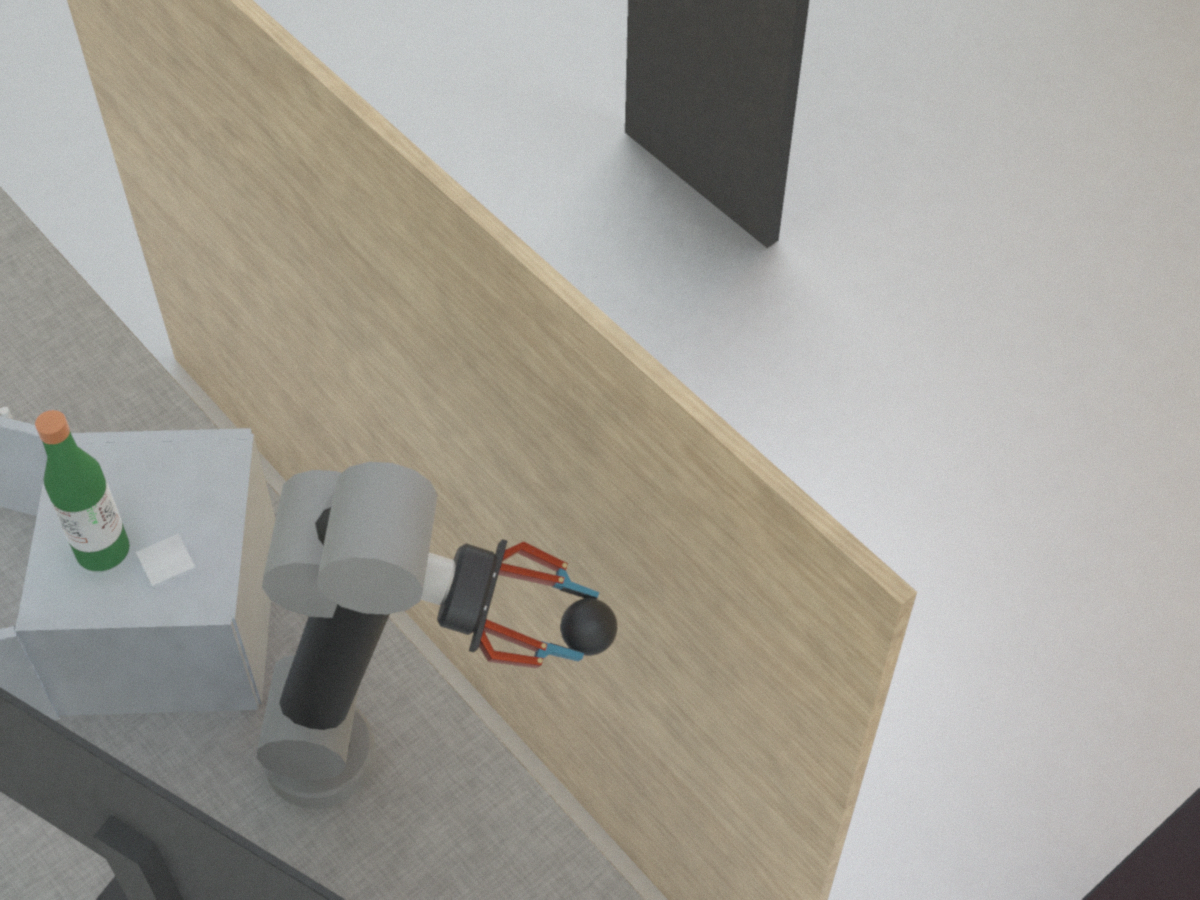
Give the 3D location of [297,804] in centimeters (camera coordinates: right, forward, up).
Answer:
(-33.8, 193.5, -39.6)

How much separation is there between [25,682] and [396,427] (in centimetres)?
61.5

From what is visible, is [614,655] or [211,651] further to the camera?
[614,655]

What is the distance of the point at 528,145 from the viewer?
11.272 feet

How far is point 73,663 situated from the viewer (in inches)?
75.33

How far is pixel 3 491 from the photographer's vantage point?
214.4 centimetres

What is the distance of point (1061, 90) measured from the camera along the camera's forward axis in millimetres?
3540

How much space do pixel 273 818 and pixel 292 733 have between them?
15.6 centimetres

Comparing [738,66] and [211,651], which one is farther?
[738,66]

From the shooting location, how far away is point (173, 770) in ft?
6.458

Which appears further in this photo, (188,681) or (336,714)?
(188,681)

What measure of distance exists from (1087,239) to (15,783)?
7.474 feet

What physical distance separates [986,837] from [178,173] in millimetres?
1530

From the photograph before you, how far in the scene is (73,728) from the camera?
1.999 metres

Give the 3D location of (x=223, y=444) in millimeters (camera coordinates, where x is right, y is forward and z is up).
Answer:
(-435, 2003, 6)

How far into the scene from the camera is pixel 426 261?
193.0cm

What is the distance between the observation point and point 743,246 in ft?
10.751
